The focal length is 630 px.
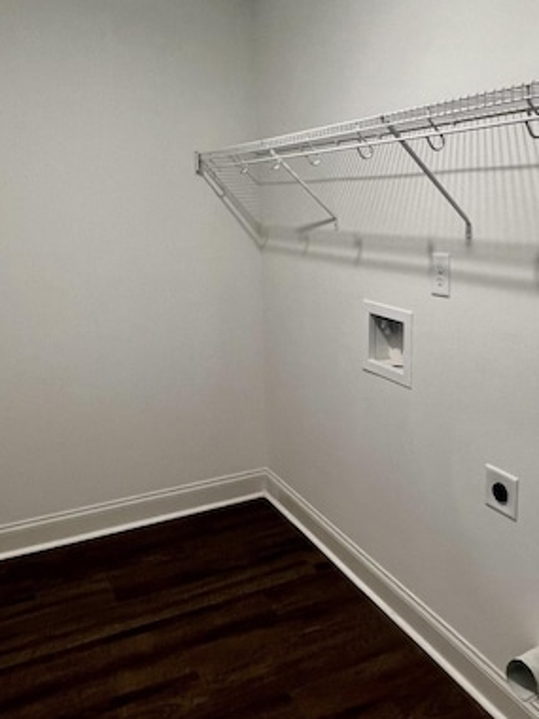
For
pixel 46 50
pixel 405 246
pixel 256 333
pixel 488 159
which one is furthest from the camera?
pixel 256 333

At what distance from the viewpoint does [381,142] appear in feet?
6.04

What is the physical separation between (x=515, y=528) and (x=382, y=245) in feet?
3.13

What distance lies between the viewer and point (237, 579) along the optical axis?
2549mm

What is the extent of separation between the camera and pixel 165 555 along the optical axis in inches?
109

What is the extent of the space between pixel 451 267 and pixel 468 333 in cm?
20

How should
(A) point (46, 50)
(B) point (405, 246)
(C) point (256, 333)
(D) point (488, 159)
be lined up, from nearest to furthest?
1. (D) point (488, 159)
2. (B) point (405, 246)
3. (A) point (46, 50)
4. (C) point (256, 333)

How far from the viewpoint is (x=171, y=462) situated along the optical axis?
10.00ft

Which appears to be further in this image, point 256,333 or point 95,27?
point 256,333

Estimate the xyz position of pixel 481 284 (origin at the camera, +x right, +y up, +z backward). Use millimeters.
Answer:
(583, 212, -1653)

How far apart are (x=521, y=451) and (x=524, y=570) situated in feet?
1.07

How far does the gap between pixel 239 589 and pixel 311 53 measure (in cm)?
208

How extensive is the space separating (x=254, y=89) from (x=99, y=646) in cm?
234

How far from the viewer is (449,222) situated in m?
1.73

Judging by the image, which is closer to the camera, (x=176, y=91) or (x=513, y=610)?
(x=513, y=610)

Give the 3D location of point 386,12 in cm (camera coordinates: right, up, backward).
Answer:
(38, 111, -187)

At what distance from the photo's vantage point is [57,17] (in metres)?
2.43

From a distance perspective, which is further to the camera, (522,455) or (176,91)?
(176,91)

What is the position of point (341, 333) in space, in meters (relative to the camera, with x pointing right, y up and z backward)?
(0.29, 0.11, -2.39)

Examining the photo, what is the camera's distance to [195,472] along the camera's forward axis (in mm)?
3113

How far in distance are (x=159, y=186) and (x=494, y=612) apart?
6.84 ft

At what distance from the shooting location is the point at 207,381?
304 centimetres

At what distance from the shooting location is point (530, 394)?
1559 mm
